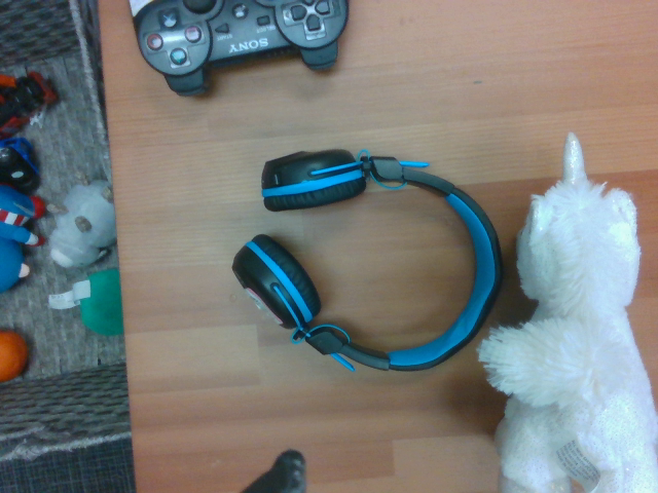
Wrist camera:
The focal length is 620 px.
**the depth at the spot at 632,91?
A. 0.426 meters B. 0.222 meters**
A. 0.426 meters

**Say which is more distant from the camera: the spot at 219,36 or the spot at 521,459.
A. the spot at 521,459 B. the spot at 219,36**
B. the spot at 219,36

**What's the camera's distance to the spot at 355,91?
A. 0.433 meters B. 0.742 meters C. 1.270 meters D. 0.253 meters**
A. 0.433 meters

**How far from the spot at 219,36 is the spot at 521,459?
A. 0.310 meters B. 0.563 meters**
A. 0.310 meters

